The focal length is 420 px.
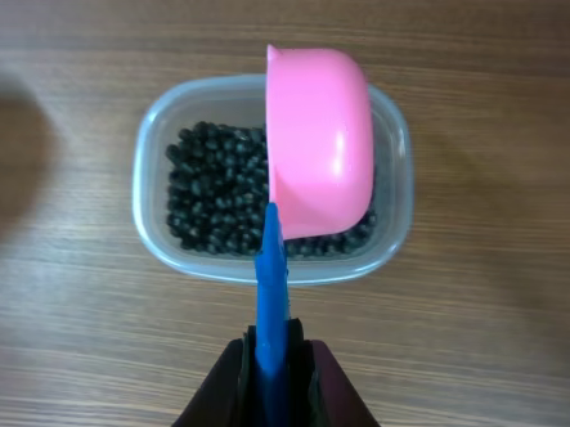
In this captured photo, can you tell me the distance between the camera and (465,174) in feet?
1.013

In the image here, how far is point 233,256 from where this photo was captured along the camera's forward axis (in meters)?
0.265

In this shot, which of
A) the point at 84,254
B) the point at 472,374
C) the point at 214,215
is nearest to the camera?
the point at 214,215

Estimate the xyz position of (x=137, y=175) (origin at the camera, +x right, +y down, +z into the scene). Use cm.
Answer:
(-8.7, -2.2, 24.4)

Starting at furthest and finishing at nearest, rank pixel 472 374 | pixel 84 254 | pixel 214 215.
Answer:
pixel 84 254
pixel 472 374
pixel 214 215

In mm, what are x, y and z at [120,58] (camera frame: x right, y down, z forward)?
(-133, -125, 331)

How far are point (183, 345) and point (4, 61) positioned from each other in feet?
0.895

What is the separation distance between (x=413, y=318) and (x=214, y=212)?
0.159 meters

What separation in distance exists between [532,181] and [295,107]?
9.31 inches

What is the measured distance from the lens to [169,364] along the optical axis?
30.1 cm

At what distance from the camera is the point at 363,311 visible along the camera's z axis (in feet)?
0.985

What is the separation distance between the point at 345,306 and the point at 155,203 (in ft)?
0.494

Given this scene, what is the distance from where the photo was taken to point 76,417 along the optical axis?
0.983 ft

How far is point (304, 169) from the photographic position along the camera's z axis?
5.83 inches

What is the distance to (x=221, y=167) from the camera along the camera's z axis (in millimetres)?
281

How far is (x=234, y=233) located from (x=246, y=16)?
0.596 feet

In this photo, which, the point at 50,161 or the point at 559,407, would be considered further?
the point at 50,161

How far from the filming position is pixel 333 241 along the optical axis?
26.8 centimetres

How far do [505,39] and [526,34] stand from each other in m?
0.017

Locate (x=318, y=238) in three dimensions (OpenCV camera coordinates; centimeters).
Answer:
(2.1, 1.6, 26.8)

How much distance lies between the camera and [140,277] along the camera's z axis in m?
0.309

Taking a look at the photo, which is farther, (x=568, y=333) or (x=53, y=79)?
(x=53, y=79)

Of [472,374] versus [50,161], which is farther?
[50,161]
